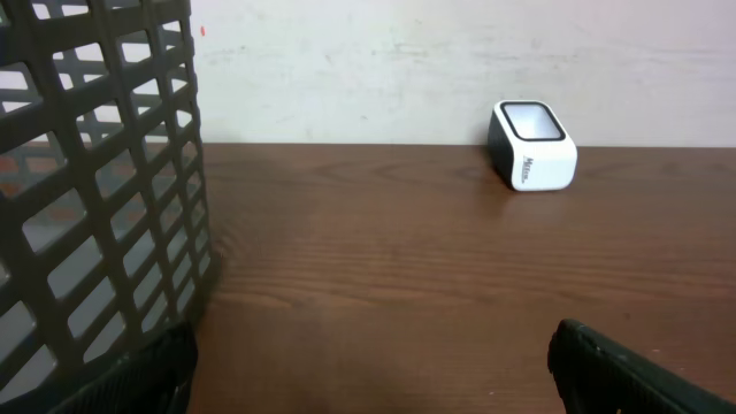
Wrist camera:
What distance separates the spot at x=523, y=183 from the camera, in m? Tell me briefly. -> The spot at x=523, y=183 is at a depth of 0.482 m.
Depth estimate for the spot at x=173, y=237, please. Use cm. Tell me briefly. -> The z-distance from the camera to the spot at x=173, y=237 is 21.8 cm.
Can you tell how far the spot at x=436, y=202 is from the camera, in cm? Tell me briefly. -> The depth of the spot at x=436, y=202 is 46.1 cm.
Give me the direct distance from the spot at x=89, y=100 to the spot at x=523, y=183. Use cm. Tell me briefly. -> The real-world distance between the spot at x=89, y=100 and the spot at x=523, y=183 is approximately 45.8 cm.
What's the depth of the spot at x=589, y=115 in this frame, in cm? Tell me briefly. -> The range from the camera to the spot at x=589, y=115 is 60.0 cm.
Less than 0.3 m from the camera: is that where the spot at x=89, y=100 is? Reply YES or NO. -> YES
